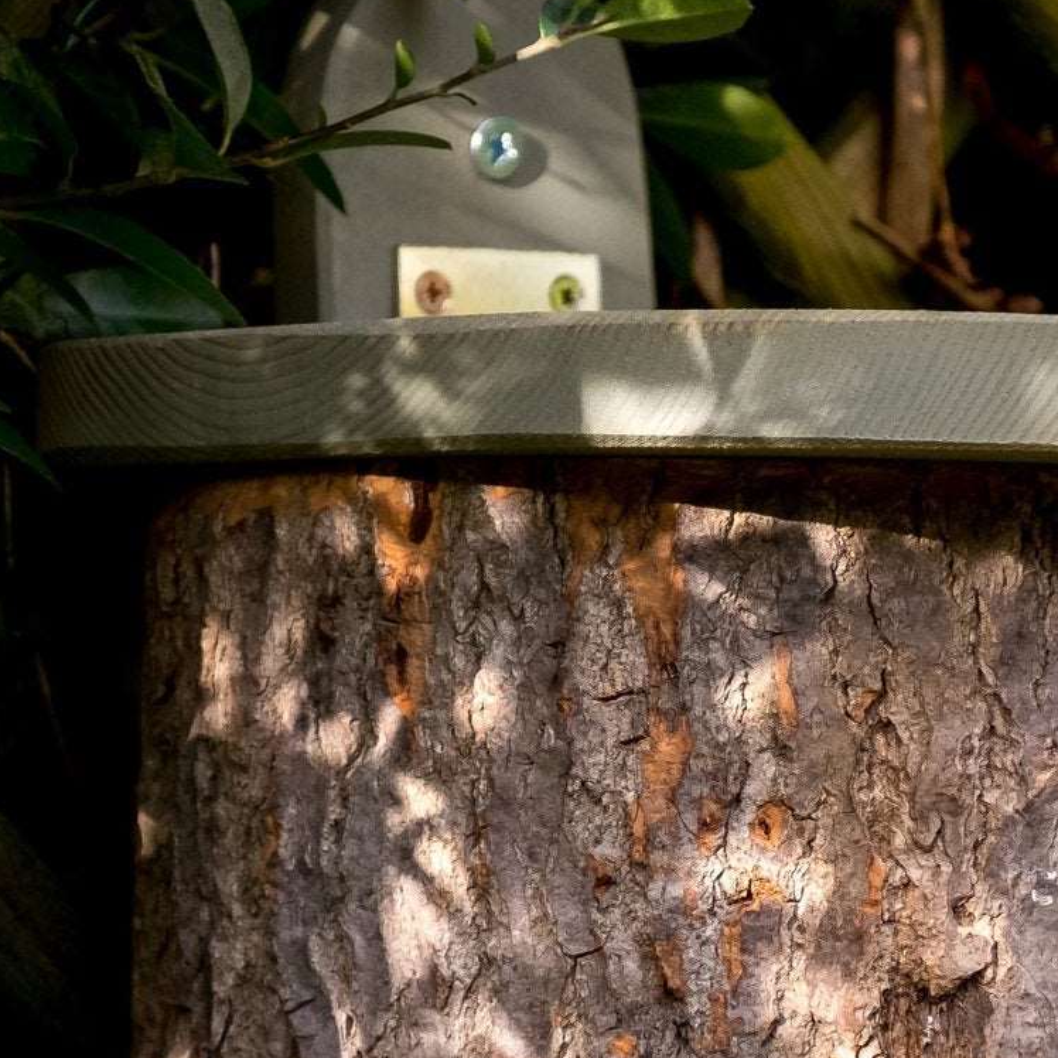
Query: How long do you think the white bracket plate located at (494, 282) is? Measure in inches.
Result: 1.2 inches
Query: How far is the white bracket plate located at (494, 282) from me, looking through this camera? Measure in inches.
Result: 23.9 inches
